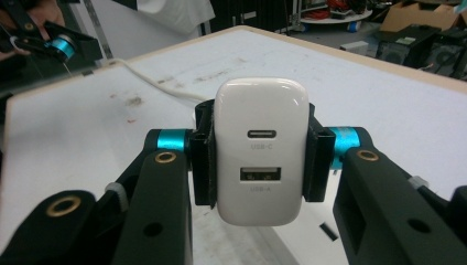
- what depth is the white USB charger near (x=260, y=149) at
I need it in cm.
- 9.1 centimetres, roughly.
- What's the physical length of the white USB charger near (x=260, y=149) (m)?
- Roughly 0.059 metres at its longest.
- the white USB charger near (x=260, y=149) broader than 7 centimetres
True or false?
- false
